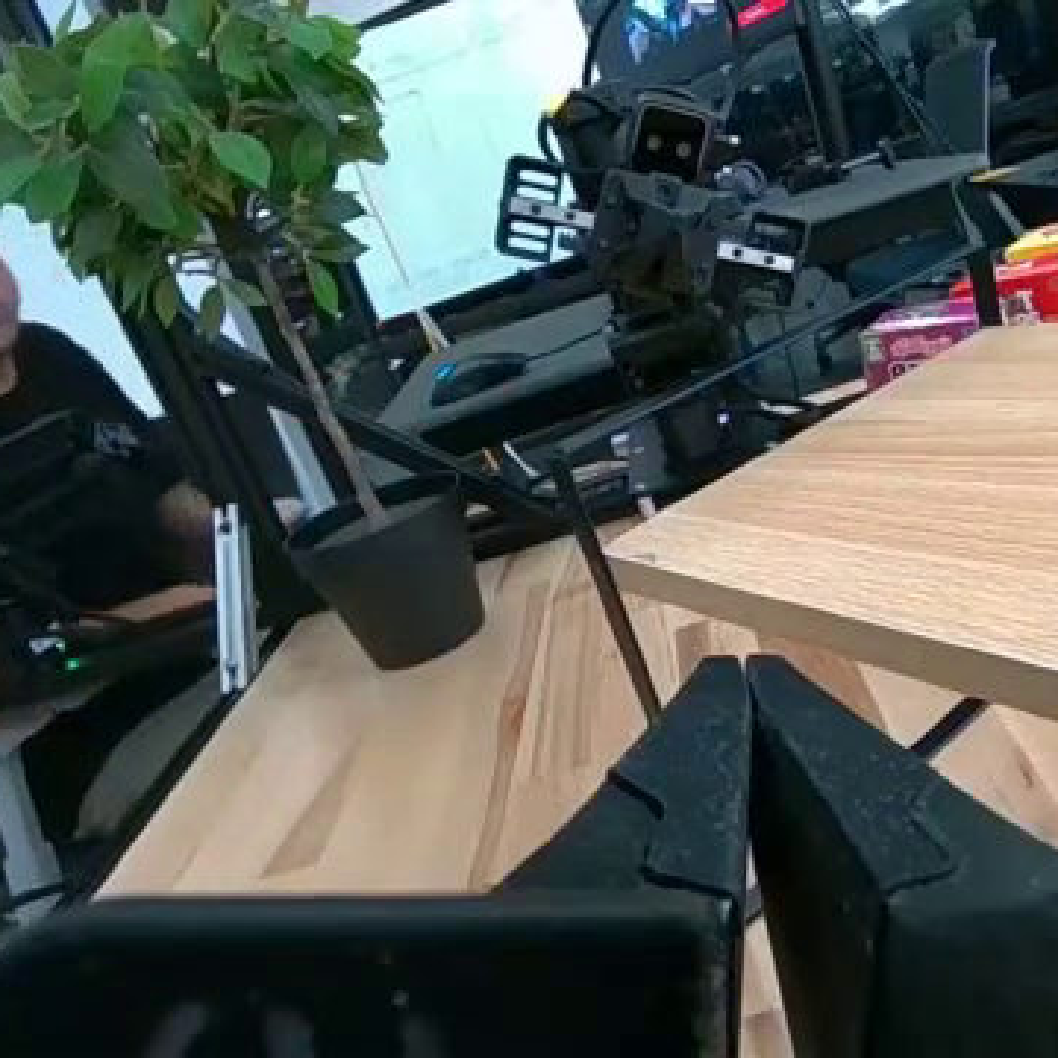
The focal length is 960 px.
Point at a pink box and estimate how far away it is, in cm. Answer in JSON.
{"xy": [889, 339], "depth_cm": 54.9}
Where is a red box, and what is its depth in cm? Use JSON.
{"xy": [1044, 289], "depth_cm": 57.2}
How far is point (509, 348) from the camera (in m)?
1.28
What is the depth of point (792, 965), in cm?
8.3
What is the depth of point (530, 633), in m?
0.61
